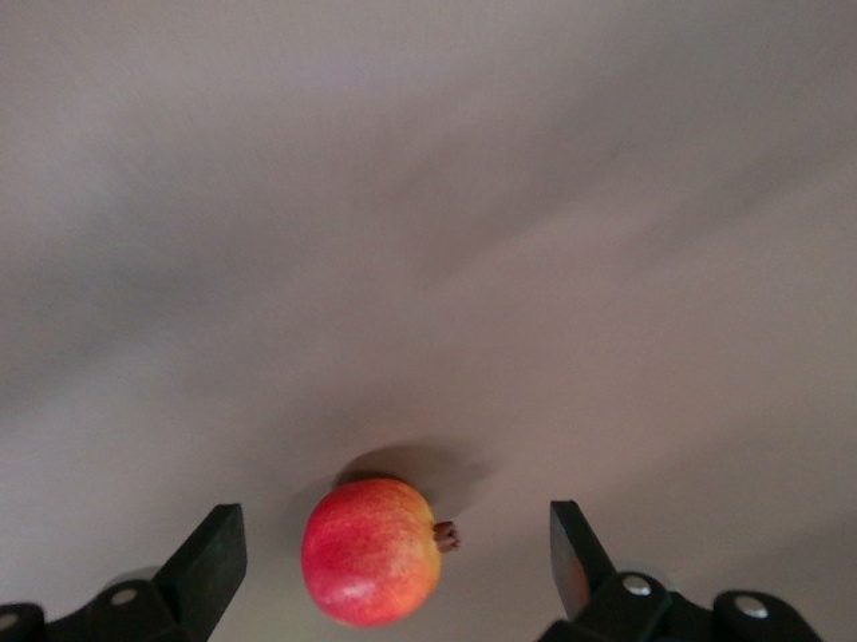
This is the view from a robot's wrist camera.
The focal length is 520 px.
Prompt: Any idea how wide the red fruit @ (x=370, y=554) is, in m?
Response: Around 0.076 m

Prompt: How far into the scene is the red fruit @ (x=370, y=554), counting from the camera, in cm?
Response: Around 26.0 cm

